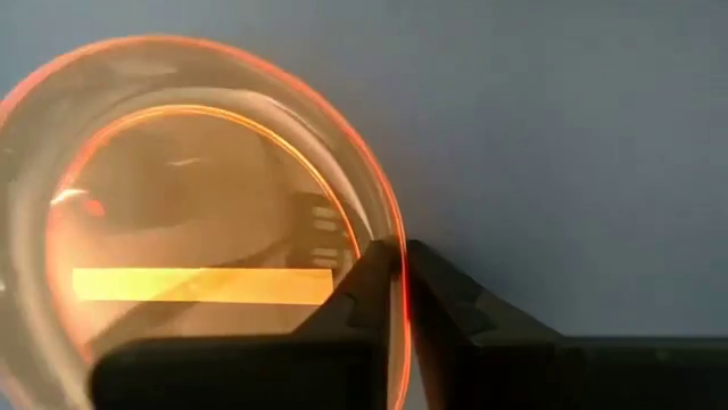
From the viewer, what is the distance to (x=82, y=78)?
120 mm

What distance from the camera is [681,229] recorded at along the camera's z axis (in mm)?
89

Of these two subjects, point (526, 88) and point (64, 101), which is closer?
point (526, 88)

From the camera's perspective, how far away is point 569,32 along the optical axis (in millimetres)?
89

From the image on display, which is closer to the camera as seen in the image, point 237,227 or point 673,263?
point 673,263

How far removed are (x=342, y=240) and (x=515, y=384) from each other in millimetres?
74

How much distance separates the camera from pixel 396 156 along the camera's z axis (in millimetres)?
110

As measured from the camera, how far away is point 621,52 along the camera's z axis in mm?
87

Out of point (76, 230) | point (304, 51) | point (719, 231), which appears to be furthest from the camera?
point (76, 230)

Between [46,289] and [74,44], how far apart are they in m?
0.10

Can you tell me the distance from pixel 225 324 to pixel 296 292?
32 millimetres

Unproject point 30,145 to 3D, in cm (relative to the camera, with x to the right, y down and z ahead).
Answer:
(-11.6, -2.1, 12.7)

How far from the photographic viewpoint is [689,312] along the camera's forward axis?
92mm

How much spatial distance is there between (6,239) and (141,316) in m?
0.06

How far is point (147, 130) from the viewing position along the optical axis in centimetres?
12.4

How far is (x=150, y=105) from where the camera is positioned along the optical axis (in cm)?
12.1

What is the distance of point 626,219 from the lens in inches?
3.65

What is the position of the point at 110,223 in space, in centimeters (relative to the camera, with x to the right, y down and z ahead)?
(-9.2, 0.7, 13.2)

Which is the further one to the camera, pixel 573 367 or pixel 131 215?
pixel 131 215

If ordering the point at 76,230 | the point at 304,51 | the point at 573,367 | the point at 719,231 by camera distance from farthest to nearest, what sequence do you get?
the point at 76,230 → the point at 304,51 → the point at 719,231 → the point at 573,367

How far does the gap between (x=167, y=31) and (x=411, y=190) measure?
0.10 meters

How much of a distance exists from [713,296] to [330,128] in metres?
0.11

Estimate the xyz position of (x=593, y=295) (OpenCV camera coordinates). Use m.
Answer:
(0.062, 0.024, 0.099)
